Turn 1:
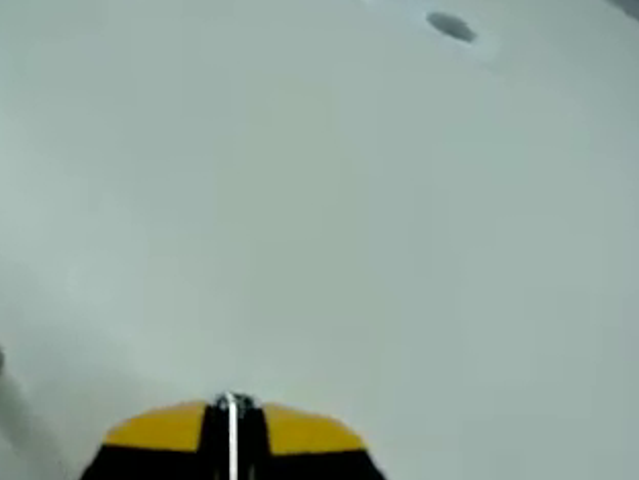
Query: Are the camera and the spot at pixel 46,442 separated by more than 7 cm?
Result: yes
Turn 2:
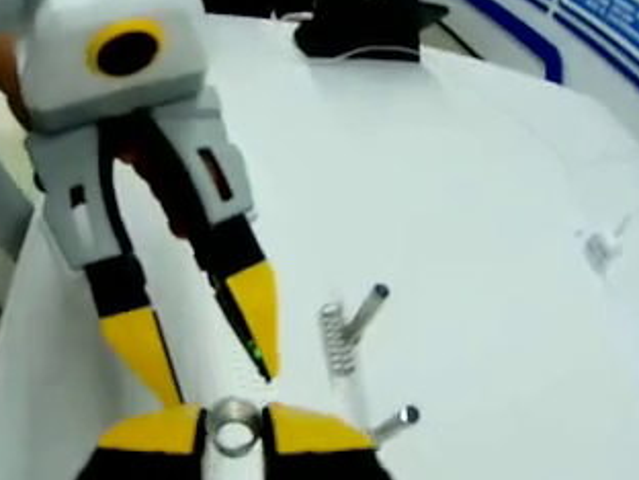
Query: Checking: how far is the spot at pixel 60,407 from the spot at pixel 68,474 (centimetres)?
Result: ~4.4 cm
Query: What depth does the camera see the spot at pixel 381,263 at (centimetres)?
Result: ~36.0 cm
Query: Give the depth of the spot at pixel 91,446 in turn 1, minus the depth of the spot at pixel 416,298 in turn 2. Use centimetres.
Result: -23.9 cm
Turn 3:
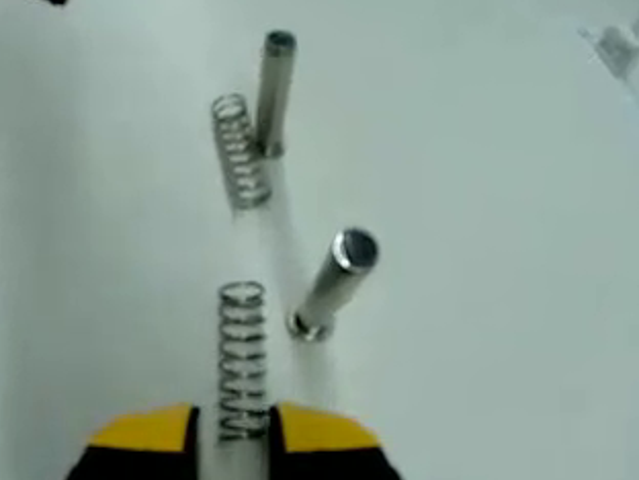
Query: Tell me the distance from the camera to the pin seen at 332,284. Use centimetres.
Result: ~10.9 cm
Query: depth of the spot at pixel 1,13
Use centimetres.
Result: ~20.2 cm
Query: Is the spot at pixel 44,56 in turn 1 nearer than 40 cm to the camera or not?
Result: yes
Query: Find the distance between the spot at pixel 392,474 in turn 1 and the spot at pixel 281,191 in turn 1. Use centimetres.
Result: ~11.5 cm
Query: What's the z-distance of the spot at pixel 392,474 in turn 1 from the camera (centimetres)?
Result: ~12.3 cm
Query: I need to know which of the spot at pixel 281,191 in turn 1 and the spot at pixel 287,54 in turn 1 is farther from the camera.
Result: the spot at pixel 287,54 in turn 1
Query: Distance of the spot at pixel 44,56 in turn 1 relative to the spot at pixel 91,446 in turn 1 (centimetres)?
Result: ~21.6 cm
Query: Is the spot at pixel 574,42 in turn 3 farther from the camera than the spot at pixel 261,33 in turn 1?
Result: yes
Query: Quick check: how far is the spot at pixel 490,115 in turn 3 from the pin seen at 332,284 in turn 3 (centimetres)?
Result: ~17.3 cm
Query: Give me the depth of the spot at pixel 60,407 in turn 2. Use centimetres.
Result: ~21.0 cm
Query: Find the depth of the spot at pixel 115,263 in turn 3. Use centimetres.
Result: ~14.5 cm
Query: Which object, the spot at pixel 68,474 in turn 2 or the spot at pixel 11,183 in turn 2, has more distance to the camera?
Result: the spot at pixel 11,183 in turn 2
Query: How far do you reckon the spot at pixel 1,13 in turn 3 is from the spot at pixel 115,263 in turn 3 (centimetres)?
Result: ~22.0 cm
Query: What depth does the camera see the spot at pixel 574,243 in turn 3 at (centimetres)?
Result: ~19.7 cm
